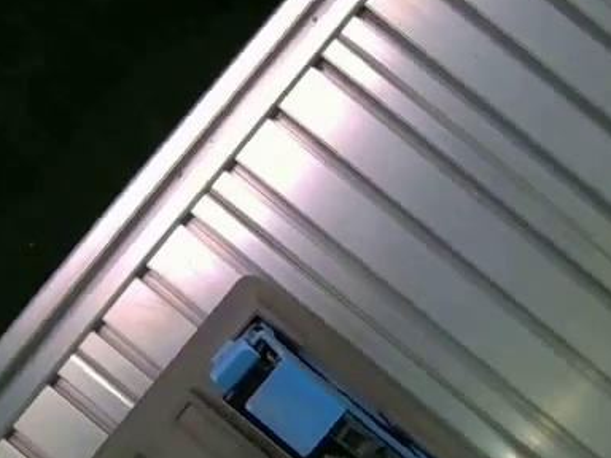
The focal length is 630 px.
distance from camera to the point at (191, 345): 347 millimeters
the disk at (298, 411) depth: 200 millimeters
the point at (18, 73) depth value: 1167 millimeters
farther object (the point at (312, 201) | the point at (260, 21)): the point at (260, 21)
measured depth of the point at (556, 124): 375 millimeters
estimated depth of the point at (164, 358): 352 millimeters
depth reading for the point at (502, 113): 375 millimeters
